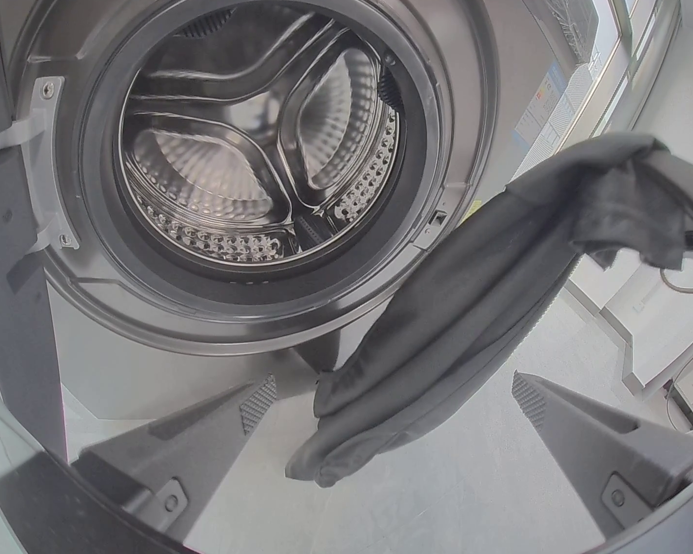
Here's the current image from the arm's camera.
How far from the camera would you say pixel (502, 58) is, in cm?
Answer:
15.7 centimeters
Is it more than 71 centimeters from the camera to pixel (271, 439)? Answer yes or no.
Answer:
No
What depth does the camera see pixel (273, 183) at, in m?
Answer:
0.498 meters
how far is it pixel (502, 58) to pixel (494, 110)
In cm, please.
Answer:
5.8 centimeters
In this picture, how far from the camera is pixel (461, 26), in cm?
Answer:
13.3 centimeters
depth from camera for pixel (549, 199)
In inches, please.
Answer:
3.7 inches
